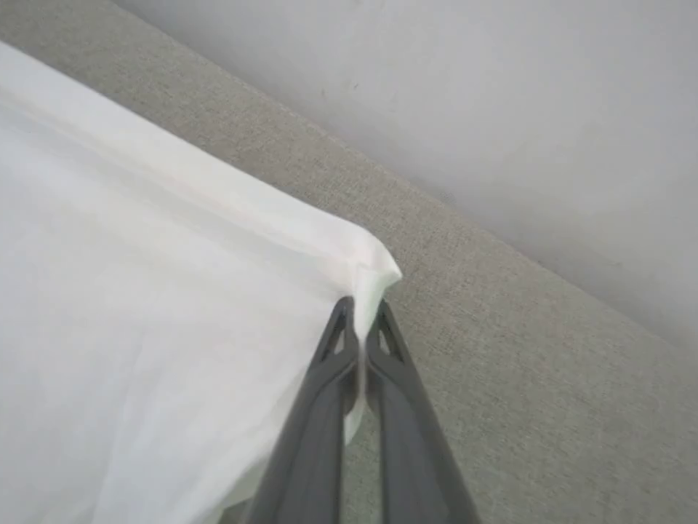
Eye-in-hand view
The distance between the lens and the point at x=604, y=372 is 14.7 cm.
The z-distance from the camera to the point at x=640, y=120 is 20.8 cm.
The distance between the camera and the point at x=535, y=52 comes out to 21.2 cm.
In this image, the depth of the point at x=664, y=97 is roughly 19.3 cm.
Measured from the camera, the point at x=502, y=459 is 12.3 cm away.
